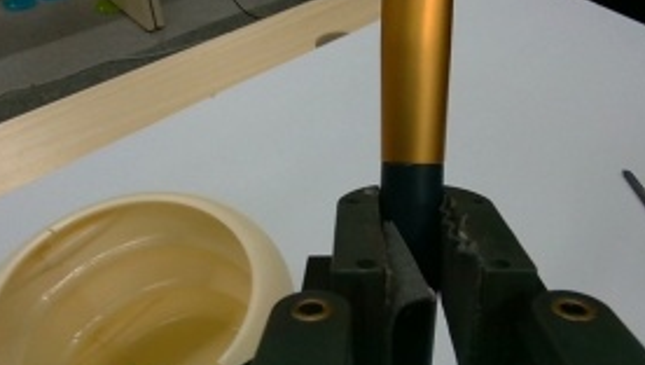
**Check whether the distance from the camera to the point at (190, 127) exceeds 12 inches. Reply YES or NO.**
YES

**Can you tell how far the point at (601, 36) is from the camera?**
18.5 inches

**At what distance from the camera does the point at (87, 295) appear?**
8.1 inches

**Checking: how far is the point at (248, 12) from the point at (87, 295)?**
66.7 inches

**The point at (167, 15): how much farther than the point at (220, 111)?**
54.8 inches

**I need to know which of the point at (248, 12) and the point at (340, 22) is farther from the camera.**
The point at (248, 12)

